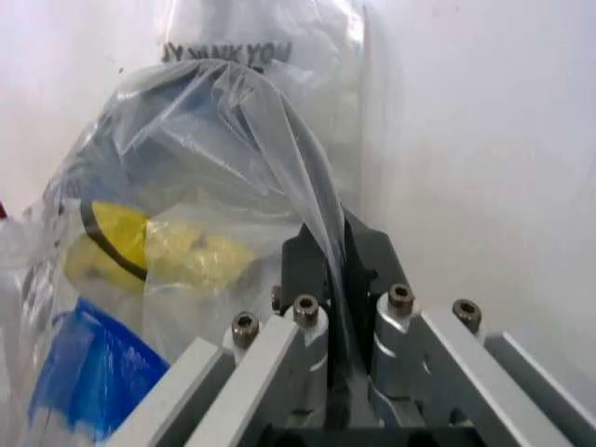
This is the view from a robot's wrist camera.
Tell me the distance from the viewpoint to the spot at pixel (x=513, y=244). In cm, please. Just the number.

35.9

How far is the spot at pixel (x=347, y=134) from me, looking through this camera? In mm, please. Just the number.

359

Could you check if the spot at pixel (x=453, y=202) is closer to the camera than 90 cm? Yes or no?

Yes.

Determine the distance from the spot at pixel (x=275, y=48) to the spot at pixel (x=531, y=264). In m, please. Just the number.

0.363

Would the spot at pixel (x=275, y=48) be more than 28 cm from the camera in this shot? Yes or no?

Yes.

